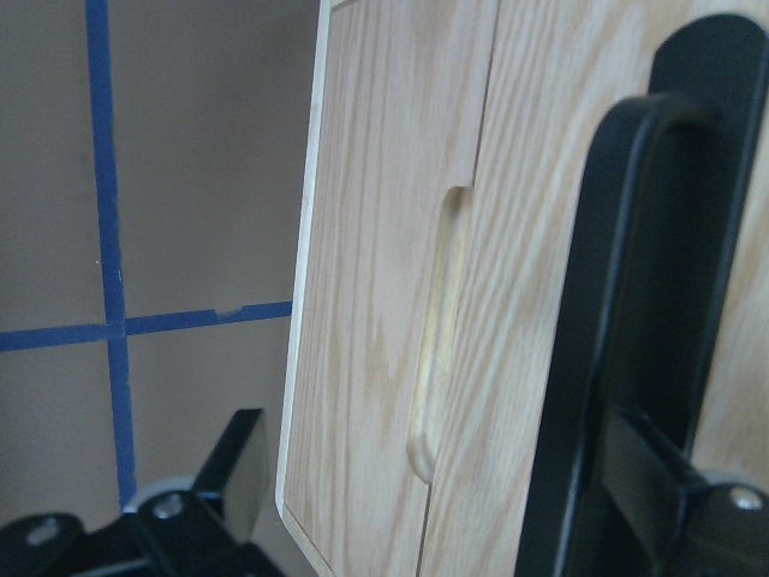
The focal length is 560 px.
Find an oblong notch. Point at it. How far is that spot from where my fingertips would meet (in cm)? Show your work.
Where the fingertips would meet: at (434, 423), depth ≈ 15.9 cm
Oblong notch: at (435, 349), depth ≈ 23.4 cm
Forward = object depth - fingertip depth = 23.4 - 15.9 = 7.5 cm
Right of the fingertips ≈ 0.6 cm
Down from the fingertips ≈ -1.3 cm
Distance = sqrt(forward^2 + right^2 + down^2) = sqrt(7.5^2 + 0.6^2 + (-1.3)^2) = 7.6 cm
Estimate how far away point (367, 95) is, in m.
0.28
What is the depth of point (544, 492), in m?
0.15
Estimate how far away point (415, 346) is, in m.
0.24
